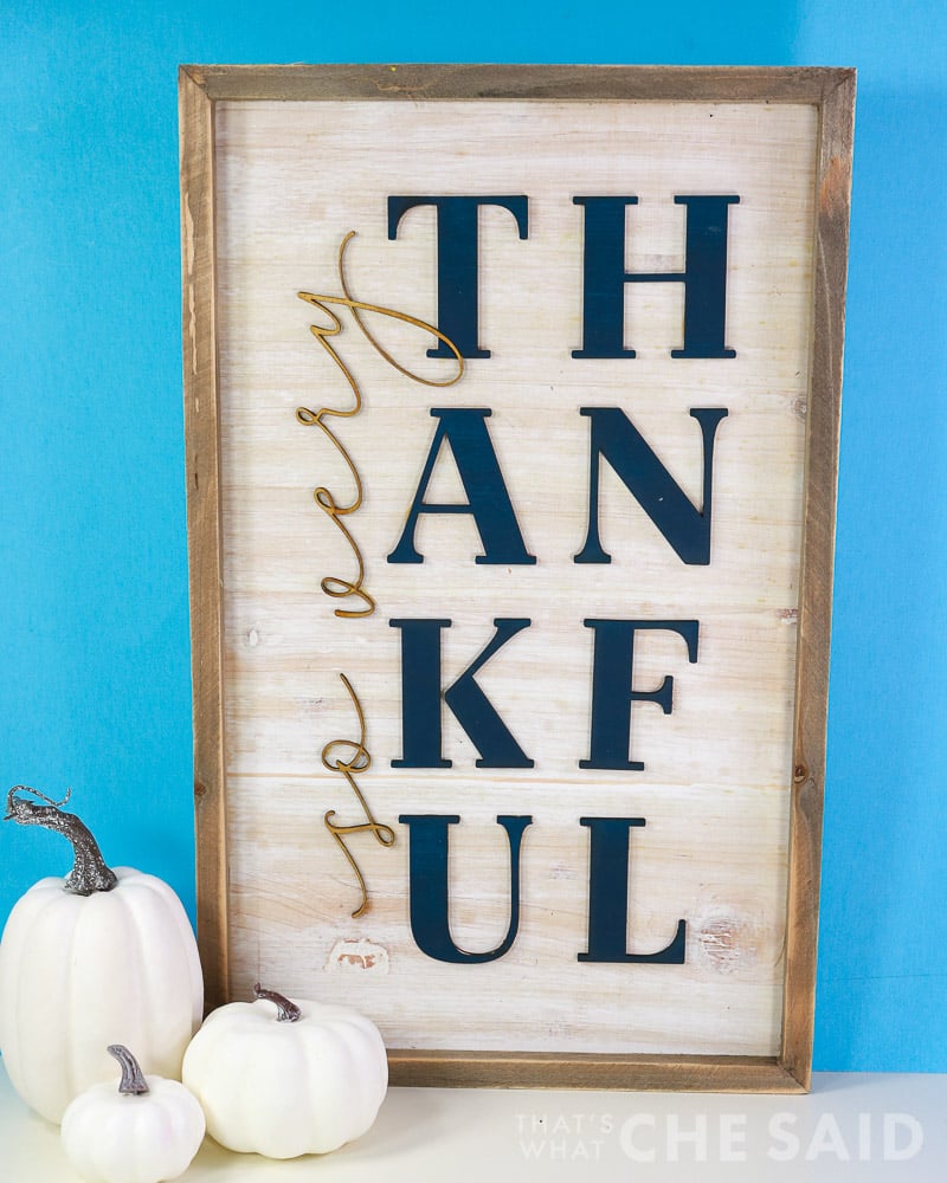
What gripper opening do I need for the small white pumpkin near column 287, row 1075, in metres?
Something like 0.106 m.
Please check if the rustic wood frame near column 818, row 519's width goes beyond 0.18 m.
yep
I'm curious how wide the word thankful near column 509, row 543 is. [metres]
0.214 m or so.
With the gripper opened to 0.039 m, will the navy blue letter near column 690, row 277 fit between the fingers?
nope
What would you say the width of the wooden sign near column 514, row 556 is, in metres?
Roughly 0.351 m.
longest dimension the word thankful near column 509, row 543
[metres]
About 0.421 m.
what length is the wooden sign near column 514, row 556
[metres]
I make the wooden sign near column 514, row 556 about 0.564 m.
